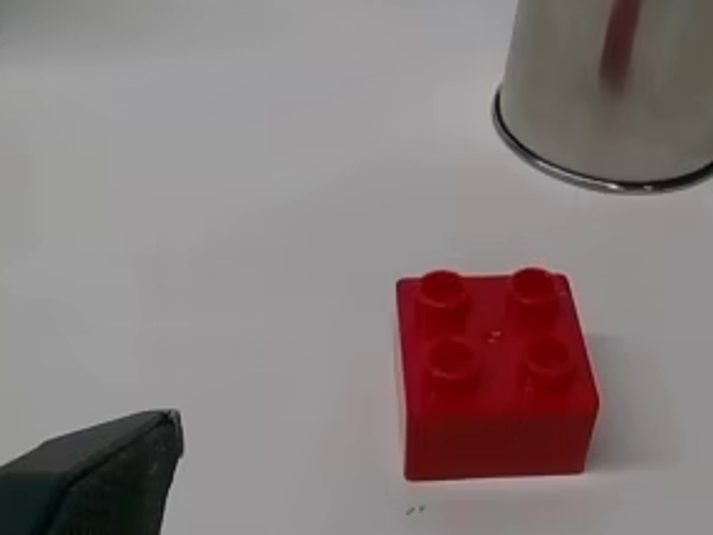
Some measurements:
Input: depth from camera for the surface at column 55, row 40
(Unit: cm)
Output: 27.2 cm.
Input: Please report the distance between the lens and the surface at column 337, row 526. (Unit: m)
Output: 0.157 m.
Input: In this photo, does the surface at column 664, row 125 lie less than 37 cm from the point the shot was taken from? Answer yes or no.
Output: Yes.
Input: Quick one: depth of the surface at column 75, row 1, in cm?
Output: 28.7 cm.
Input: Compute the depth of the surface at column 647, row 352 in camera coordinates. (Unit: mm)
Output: 187 mm.
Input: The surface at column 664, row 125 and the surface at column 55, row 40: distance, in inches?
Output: 6.3 in.
